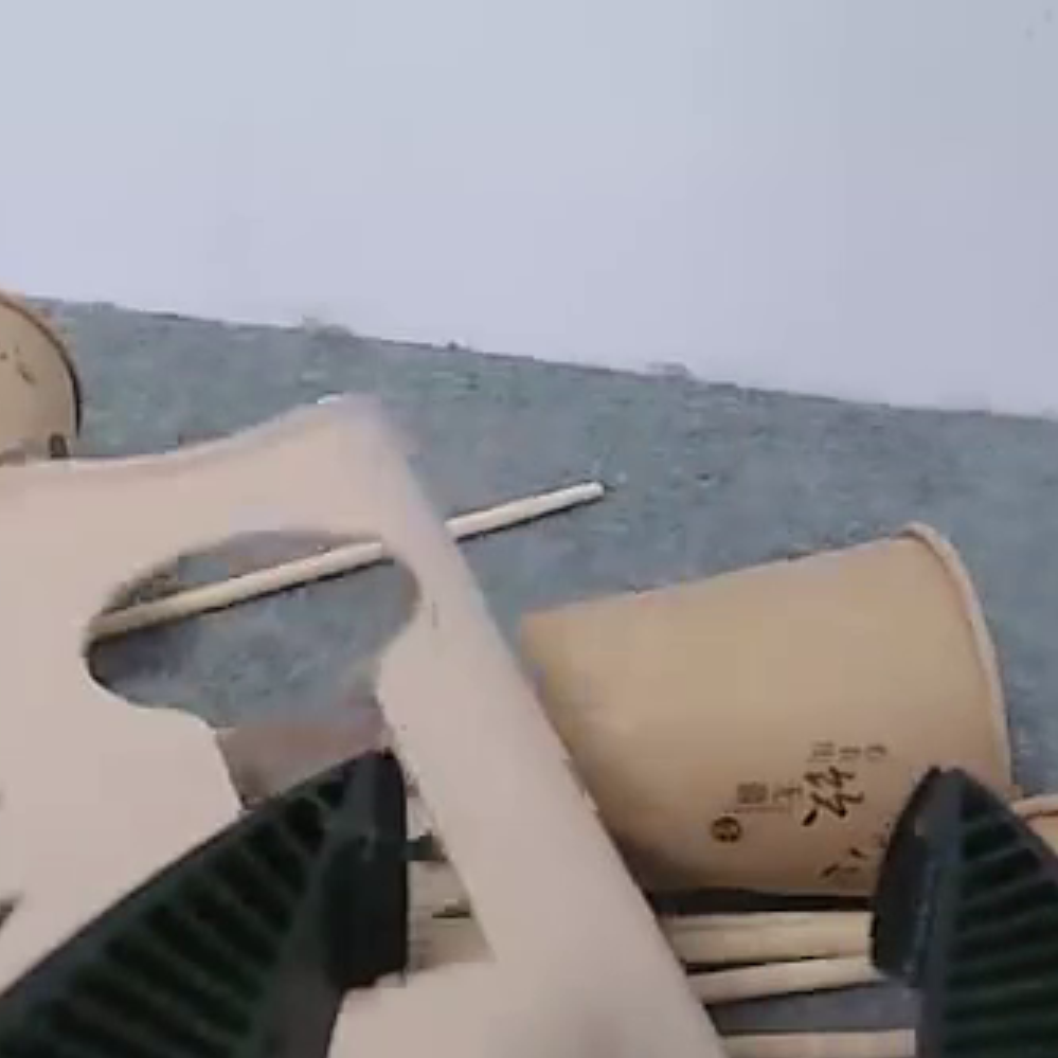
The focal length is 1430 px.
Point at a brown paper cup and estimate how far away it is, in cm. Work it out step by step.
Location: (754, 719)
Opposite edges: (740, 573), (813, 892)
Apparent size = √((813 - 740)² + (892 - 573)²) = 327 px
Real size ≈ 6.3 cm
Depth = focal length × real size / apparent size = 1430 × 6.3 / 327 = 27.6 cm
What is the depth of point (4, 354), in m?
0.322
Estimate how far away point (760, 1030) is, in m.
0.269
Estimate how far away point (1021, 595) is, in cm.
40.1
